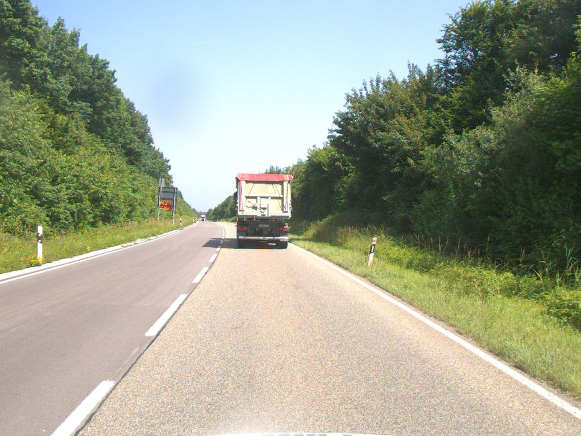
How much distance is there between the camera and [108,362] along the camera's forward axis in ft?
20.0

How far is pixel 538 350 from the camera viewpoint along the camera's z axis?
6.33 meters

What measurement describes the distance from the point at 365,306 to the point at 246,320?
2506 mm

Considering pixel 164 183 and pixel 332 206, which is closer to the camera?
pixel 332 206

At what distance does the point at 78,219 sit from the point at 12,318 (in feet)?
94.5

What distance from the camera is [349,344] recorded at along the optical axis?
23.4 feet

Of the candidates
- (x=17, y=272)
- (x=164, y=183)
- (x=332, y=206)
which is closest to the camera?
(x=17, y=272)

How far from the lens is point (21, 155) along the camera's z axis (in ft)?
91.0

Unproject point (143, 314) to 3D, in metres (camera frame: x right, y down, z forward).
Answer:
(-2.28, 1.43, 9.10)

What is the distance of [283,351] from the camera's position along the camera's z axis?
688cm

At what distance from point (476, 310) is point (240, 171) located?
1862cm

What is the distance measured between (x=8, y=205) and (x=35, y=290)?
16.8 metres

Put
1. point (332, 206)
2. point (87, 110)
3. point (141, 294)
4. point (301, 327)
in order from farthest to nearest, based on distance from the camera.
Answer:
point (87, 110) → point (332, 206) → point (141, 294) → point (301, 327)

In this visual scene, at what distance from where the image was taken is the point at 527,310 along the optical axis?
9.90m

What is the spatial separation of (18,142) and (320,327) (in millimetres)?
24171

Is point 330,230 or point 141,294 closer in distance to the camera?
point 141,294

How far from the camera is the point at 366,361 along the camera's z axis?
6.38m

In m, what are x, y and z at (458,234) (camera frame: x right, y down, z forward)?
(5.99, 0.57, 21.16)

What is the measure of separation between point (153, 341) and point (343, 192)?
1402 inches

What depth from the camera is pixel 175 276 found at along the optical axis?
1450cm

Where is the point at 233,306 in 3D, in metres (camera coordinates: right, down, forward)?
(-0.97, 1.45, 10.03)

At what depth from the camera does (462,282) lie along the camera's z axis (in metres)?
11.8

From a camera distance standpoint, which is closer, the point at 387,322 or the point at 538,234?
the point at 387,322
